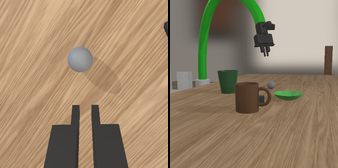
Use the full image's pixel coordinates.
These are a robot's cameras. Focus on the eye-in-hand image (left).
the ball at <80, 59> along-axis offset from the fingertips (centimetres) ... 11.7
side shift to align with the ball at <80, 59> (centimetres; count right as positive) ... -0.7
